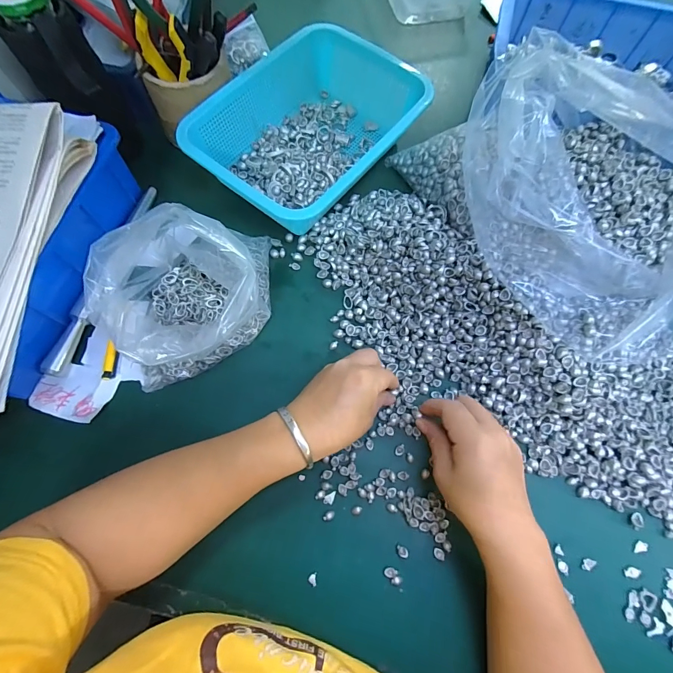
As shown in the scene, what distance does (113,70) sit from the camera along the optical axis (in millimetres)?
394

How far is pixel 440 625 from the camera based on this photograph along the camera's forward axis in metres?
0.299

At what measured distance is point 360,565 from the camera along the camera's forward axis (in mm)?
312

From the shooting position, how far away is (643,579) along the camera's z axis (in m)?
0.310

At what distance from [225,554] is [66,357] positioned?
246 mm

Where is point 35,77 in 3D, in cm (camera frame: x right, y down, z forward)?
(-29.0, -25.0, 34.2)

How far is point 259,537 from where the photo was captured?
0.318m

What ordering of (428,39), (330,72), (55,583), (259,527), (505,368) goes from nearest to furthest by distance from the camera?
(55,583)
(259,527)
(505,368)
(330,72)
(428,39)

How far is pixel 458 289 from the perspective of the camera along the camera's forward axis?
37.4cm

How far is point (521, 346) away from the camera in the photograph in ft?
1.154

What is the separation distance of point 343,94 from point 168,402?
1.495 ft

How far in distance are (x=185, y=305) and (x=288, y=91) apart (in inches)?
12.58

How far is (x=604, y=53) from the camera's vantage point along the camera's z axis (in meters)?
0.511

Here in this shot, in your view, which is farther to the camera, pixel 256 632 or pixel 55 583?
pixel 256 632

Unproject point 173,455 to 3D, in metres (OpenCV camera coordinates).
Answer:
(-0.129, 0.094, 0.281)

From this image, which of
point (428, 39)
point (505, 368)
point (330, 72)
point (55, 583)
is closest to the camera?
point (55, 583)

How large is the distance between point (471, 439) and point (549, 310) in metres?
0.174

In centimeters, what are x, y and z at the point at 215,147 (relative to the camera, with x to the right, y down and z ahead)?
(-14.2, -22.2, 41.7)

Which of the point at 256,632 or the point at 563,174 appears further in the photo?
the point at 563,174

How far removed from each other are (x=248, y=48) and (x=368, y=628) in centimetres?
69.7

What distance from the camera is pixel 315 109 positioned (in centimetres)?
48.1

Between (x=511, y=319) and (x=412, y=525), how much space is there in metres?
0.219

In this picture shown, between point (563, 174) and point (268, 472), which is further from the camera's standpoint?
point (563, 174)
